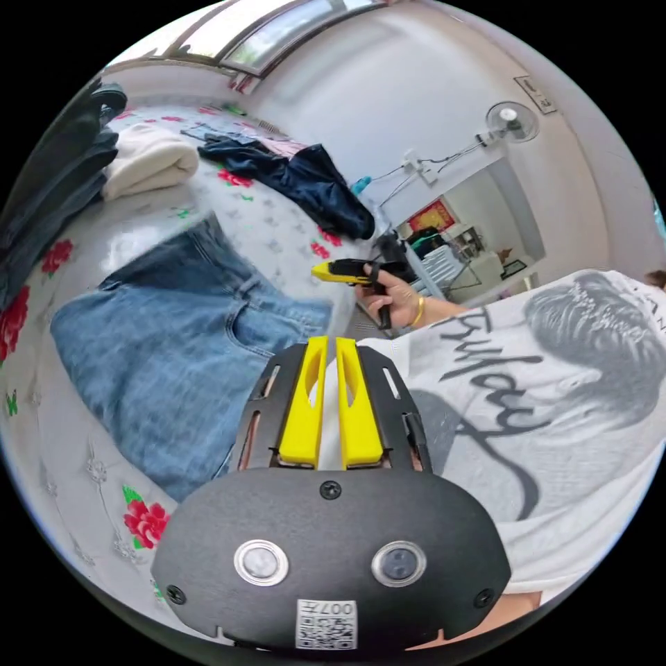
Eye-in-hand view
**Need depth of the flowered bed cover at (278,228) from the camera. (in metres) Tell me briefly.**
The range from the camera to the flowered bed cover at (278,228) is 0.484 m.

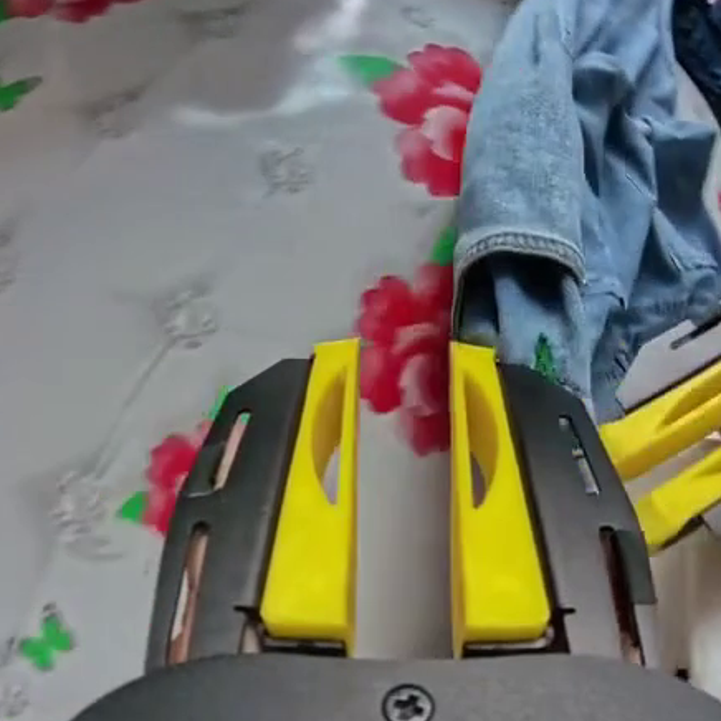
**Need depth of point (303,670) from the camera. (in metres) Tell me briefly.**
The range from the camera to point (303,670) is 0.052 m.

